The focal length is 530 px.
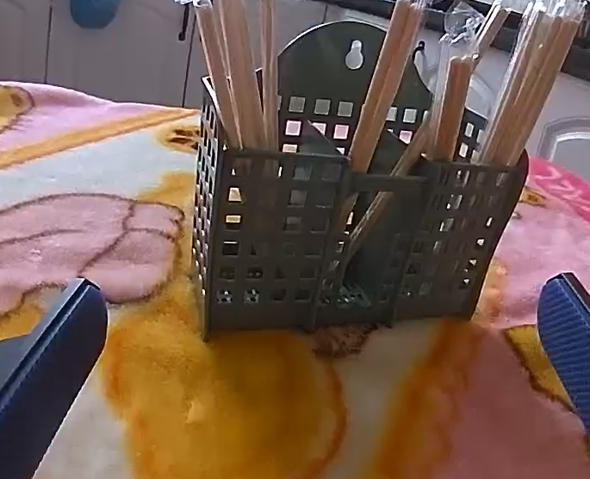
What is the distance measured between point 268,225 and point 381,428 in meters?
0.11

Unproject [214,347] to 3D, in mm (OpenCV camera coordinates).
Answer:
(-41, 57, 270)

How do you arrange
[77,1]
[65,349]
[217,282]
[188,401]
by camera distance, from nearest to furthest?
[65,349]
[188,401]
[217,282]
[77,1]

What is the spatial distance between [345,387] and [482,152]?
0.485 feet

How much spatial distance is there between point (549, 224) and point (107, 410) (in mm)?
447

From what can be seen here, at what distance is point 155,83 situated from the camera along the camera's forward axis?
141.7 centimetres

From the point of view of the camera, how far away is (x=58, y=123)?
1.680 ft

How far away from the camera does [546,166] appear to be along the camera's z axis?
0.69 metres

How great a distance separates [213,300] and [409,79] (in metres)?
0.18

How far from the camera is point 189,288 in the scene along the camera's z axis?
313 millimetres

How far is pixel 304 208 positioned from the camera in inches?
10.07

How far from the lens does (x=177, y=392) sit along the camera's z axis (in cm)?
23.6

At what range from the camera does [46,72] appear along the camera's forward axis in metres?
1.27

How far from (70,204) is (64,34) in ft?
3.60

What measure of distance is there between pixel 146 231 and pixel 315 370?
162mm

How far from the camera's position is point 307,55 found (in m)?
0.29

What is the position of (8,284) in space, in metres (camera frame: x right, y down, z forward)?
(-0.163, 0.032, 0.273)

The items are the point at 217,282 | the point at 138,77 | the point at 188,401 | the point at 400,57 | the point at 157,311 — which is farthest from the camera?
the point at 138,77

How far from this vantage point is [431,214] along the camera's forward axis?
27.9 cm

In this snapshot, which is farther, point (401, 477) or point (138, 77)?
point (138, 77)

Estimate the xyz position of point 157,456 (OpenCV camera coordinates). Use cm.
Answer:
(-5.6, 9.1, 20.1)

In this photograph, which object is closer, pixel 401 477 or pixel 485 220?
pixel 401 477

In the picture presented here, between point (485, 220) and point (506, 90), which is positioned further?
point (485, 220)
